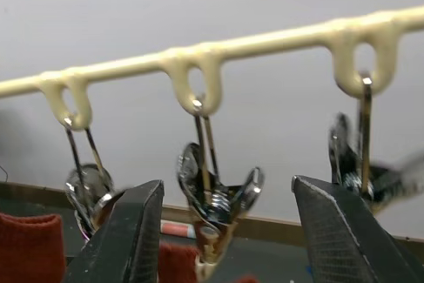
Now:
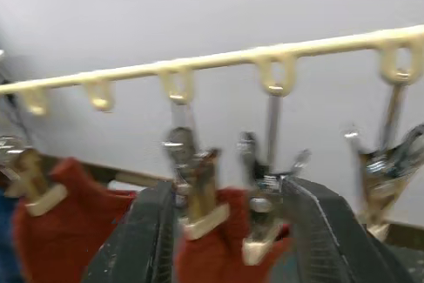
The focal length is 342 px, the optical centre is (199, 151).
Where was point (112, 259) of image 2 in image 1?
on the gripper
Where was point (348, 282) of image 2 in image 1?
on the gripper
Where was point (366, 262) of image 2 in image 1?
on the gripper
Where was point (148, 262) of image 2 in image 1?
on the gripper
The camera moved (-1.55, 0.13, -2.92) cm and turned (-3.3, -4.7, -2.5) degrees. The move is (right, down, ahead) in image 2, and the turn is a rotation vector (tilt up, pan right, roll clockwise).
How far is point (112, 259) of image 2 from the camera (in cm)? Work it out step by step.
Match in image 1: it moves with the camera, so can't triangulate
Depth by eye ≈ 6.7 cm
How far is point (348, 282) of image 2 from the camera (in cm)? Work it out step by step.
Match in image 1: it moves with the camera, so can't triangulate
Depth by eye ≈ 6.2 cm
